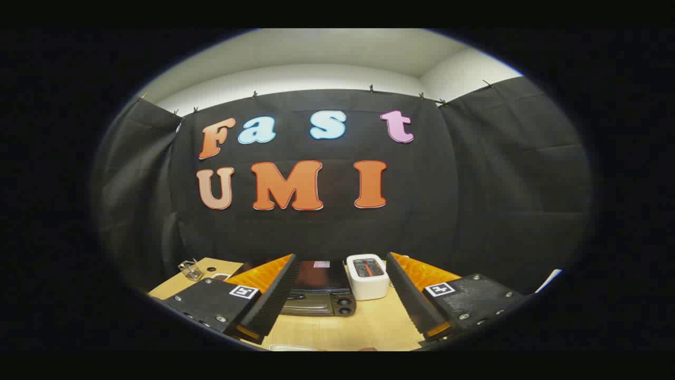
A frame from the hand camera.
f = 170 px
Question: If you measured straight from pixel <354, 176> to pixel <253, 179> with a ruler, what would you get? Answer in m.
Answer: 0.52 m

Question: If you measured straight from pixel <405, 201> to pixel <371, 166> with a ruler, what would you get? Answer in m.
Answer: 0.28 m

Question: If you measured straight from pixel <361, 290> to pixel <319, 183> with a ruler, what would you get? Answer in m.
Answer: 0.58 m

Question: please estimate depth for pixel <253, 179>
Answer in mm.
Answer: 812 mm

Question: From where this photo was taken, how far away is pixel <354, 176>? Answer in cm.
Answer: 84 cm

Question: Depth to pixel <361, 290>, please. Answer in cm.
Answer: 46 cm

